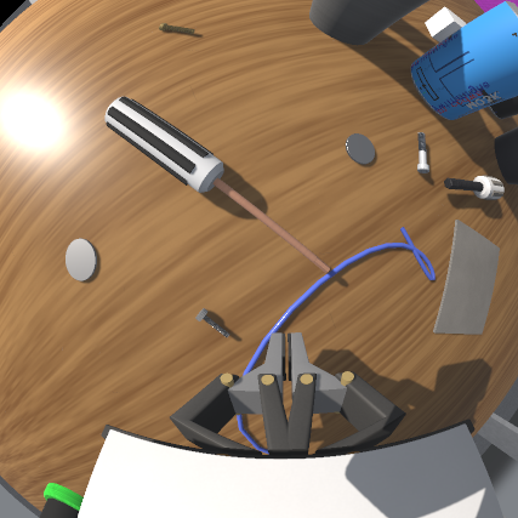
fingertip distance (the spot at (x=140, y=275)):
0.085 meters
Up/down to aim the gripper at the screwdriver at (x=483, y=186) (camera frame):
up
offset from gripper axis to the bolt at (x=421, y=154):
0.098 meters to the right and 0.096 meters up
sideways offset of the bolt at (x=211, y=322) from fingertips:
0.039 meters to the left
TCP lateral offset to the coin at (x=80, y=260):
0.115 meters to the left
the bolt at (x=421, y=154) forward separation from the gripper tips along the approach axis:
0.077 meters
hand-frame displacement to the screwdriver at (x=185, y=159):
0.045 meters to the left, 0.085 meters up and 0.022 meters forward
